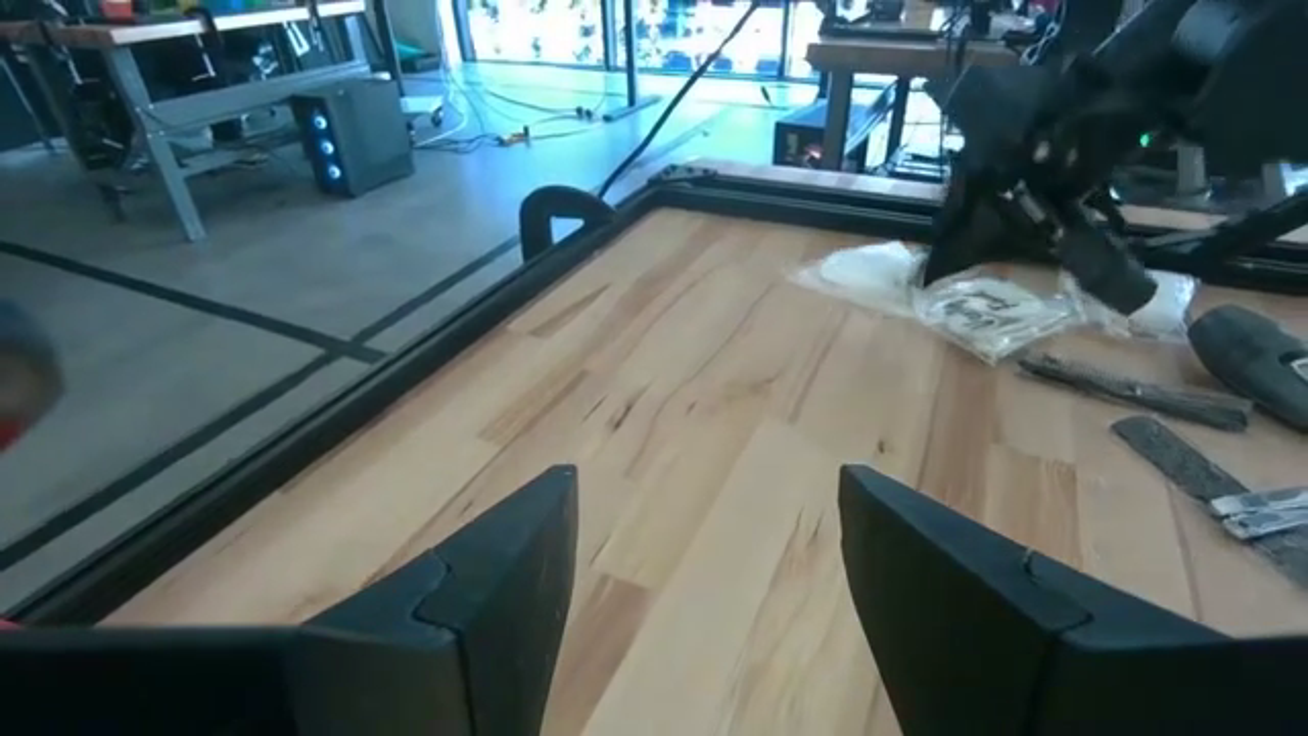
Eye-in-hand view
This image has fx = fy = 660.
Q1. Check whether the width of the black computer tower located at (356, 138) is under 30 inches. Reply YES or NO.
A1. YES.

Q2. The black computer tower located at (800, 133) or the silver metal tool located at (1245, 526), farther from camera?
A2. The black computer tower.

